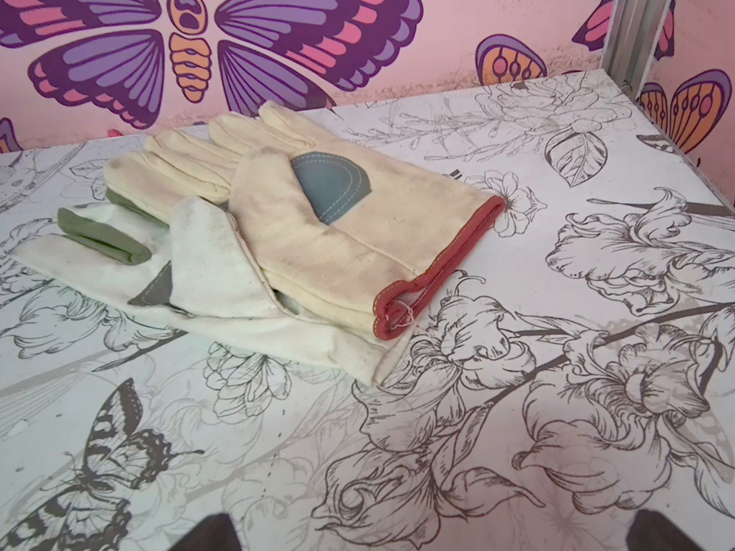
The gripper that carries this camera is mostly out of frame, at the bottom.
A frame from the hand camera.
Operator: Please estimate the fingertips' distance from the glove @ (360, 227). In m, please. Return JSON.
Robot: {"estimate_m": 0.193}
